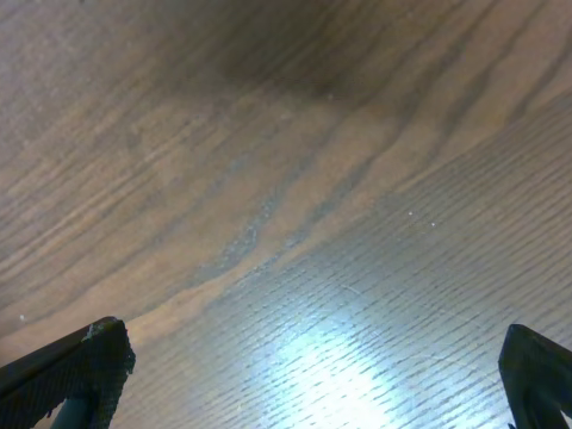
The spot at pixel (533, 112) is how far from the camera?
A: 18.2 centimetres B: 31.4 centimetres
A
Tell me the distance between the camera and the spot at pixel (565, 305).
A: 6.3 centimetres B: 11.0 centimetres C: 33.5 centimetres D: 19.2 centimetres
D
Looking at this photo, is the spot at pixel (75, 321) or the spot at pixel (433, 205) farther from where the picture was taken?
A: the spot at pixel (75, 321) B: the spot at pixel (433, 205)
A
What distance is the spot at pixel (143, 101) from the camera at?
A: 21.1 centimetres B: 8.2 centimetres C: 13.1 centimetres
A
